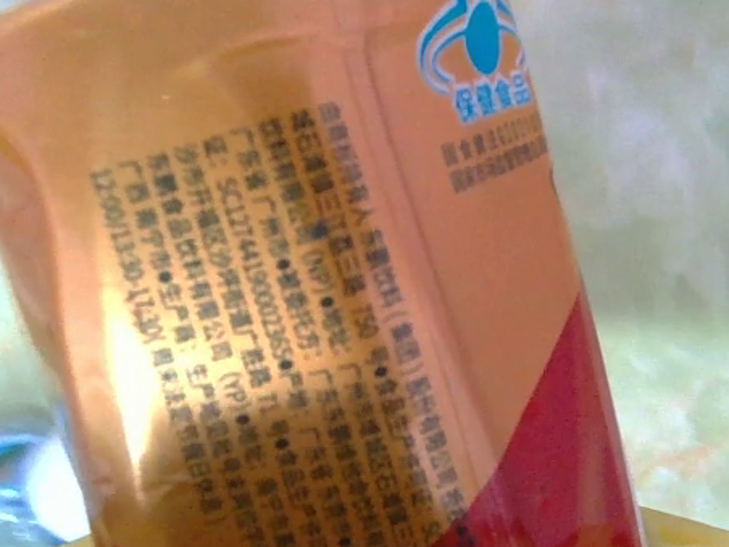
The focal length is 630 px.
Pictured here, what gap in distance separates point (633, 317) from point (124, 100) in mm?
153

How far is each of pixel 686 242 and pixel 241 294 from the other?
0.503ft

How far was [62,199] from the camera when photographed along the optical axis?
53mm

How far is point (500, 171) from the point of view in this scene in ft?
0.193

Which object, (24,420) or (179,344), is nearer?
(179,344)

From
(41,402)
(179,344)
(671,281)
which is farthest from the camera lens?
(41,402)

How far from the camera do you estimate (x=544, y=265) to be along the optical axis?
2.33 inches

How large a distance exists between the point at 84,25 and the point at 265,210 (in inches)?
0.83

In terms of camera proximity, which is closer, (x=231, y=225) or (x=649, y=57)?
(x=231, y=225)

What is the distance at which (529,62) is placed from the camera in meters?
0.184

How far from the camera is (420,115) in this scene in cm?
5.6

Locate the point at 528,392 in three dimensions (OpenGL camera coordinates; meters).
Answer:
(0.015, -0.011, -0.056)

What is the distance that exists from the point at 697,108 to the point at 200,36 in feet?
0.532

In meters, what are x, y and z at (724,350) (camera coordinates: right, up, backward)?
(0.098, -0.021, -0.163)

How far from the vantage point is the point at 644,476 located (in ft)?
0.541

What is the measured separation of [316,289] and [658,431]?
0.147 meters

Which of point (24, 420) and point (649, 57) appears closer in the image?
point (649, 57)

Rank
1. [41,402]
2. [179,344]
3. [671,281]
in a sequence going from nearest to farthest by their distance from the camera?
[179,344]
[671,281]
[41,402]

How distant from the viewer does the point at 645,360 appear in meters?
0.168

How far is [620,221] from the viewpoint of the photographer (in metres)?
0.173

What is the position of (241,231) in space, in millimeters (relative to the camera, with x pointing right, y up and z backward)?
(-10, 3, -53)

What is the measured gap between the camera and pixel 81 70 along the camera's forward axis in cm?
5.3

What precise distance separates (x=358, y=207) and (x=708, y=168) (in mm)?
153
